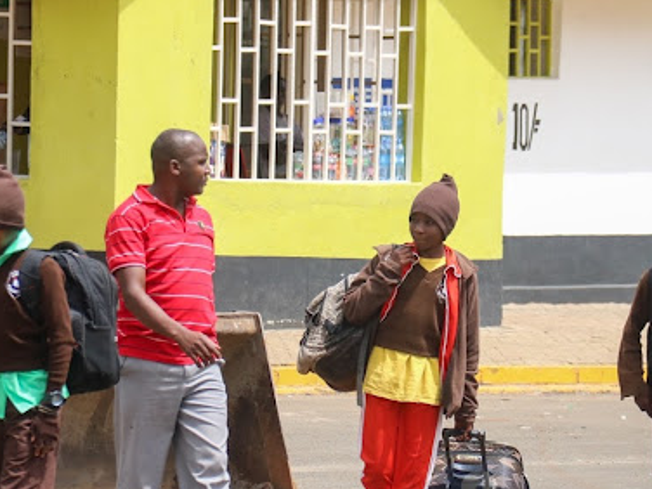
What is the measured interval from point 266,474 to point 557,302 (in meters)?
21.3

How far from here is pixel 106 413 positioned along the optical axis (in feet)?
59.4

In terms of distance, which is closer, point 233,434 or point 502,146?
point 233,434

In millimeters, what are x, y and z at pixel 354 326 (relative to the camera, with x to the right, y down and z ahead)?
(113, 325, 15639)

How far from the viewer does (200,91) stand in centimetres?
3110

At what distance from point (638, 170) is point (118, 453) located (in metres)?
26.8

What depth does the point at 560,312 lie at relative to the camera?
3739 centimetres

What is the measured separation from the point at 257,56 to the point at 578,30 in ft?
28.4

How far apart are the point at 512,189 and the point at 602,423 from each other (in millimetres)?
12384

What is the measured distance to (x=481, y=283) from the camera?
33732 mm

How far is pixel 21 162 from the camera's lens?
1256 inches

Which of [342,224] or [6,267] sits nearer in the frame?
[6,267]

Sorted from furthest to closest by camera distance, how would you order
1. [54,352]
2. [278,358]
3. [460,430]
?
[278,358], [460,430], [54,352]

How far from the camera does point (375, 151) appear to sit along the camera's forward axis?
33277 millimetres

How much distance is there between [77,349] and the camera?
13.4 metres

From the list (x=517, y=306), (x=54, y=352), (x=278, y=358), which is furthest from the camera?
(x=517, y=306)

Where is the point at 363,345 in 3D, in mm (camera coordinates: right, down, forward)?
(147, 401, 15665)

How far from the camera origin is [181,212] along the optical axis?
14.2 meters

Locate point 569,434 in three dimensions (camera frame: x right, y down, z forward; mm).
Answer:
(1597, 1245, 25969)

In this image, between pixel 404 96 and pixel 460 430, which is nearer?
pixel 460 430

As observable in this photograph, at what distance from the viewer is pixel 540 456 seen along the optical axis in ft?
78.4

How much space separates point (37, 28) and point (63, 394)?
18.1 metres

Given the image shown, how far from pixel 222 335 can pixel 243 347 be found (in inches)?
4.4
